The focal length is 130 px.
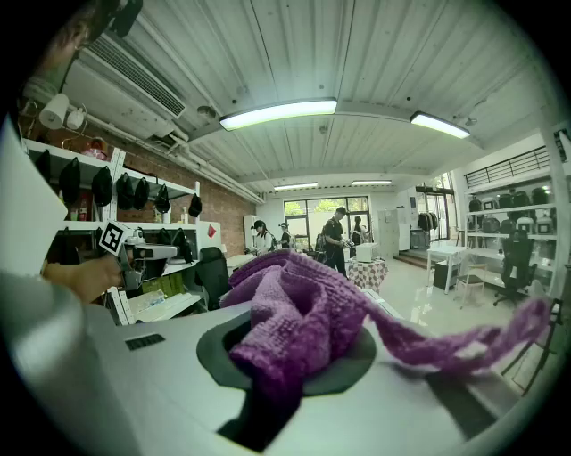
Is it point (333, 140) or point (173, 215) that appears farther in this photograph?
point (333, 140)

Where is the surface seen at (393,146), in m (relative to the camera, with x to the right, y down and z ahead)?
(2.334, -1.875, 2.208)

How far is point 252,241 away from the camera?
4.535 metres

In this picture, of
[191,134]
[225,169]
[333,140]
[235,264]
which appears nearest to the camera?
[191,134]

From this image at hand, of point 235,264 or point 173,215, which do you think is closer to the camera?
point 173,215

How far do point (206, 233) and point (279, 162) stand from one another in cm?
240.6

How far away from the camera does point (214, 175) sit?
253.0cm

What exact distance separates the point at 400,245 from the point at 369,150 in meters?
4.176

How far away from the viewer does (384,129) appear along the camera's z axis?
1765 millimetres

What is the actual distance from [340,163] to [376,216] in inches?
116.40

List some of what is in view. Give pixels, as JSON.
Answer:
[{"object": "cloth", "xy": [299, 321]}]

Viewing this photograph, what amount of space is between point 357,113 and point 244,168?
2.852 m

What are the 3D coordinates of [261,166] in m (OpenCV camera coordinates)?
(-0.657, -1.705, 3.261)

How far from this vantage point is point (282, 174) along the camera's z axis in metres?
3.570

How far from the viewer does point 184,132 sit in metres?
1.588

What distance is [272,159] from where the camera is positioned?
2974mm

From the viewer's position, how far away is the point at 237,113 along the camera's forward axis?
3.742 feet

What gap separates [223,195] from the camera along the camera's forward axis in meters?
3.416
